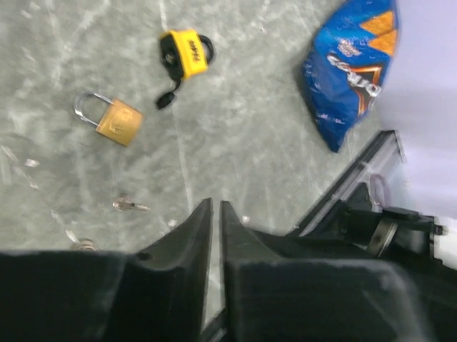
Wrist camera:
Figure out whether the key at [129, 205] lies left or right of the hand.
left
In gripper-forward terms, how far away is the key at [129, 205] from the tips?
2.7 inches
